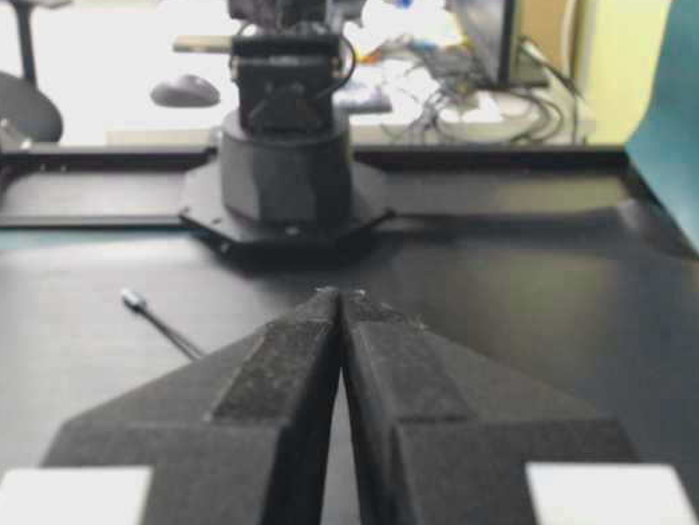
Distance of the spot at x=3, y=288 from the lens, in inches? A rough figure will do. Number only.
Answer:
24
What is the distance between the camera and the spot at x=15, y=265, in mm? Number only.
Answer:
644
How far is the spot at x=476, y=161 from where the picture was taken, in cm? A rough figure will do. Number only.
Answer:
83
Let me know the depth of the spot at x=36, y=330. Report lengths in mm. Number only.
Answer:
574
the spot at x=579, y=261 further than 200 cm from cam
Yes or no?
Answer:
No.
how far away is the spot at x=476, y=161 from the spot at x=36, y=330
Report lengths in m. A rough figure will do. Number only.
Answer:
0.44
